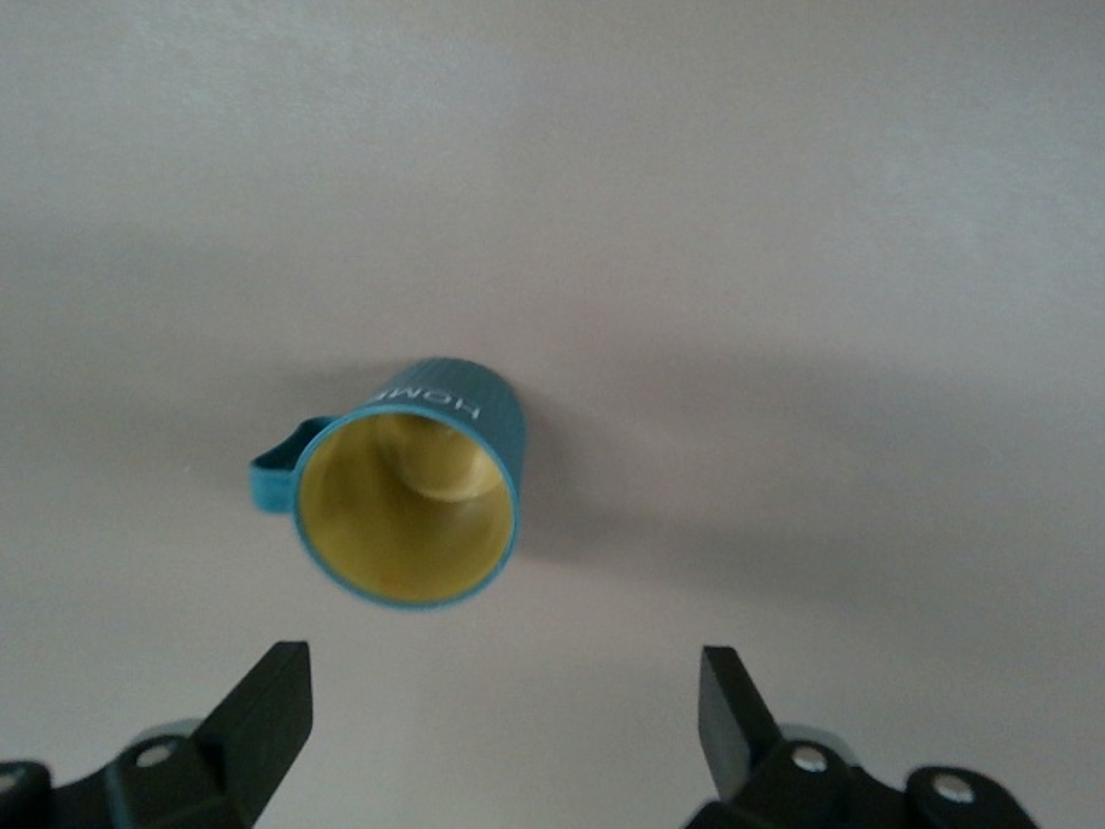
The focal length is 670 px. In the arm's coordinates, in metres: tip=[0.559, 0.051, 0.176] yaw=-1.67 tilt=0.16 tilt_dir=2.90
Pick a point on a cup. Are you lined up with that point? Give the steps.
Cup: at (397, 487)
Spot straight below the gripper: (539, 439)
Offset right in the picture ≈ -0.070 m
Offset up in the picture ≈ -0.021 m
Picture right, in the arm's axes = (cos(yaw), sin(yaw)) = (cos(-1.67), sin(-1.67)) = (-0.099, -0.995)
Picture up, in the arm's axes = (-sin(yaw), cos(yaw)) = (0.995, -0.099)
Move = offset right × picture right + offset up × picture up = -0.070 × (-0.099, -0.995) + (-0.021) × (0.995, -0.099) = (-0.014, 0.072) m
Target = tip + move = (0.559, 0.051) + (-0.014, 0.072) = (0.545, 0.123) m
Length of the move = √((-0.014)² + 0.072²) = 0.073 m
Lined up (within 0.02 m)? 0.073 ≥ 0.02, so no
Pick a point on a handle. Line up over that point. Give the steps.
Handle: at (270, 470)
Spot straight below the gripper: (539, 439)
Offset right in the picture ≈ -0.102 m
Offset up in the picture ≈ 0.013 m (measured parallel to the ground, though from here the point appears below the landing spot)
Picture right, in the arm's axes = (cos(yaw), sin(yaw)) = (cos(-1.67), sin(-1.67)) = (-0.099, -0.995)
Picture up, in the arm's axes = (-sin(yaw), cos(yaw)) = (0.995, -0.099)
Move = offset right × picture right + offset up × picture up = -0.102 × (-0.099, -0.995) + 0.013 × (0.995, -0.099) = (0.023, 0.100) m
Target = tip + move = (0.559, 0.051) + (0.023, 0.100) = (0.582, 0.151) m
Length of the move = √(0.023² + 0.100²) = 0.103 m
Lined up to begin with (within 0.02 m)? 0.103 ≥ 0.02, so no
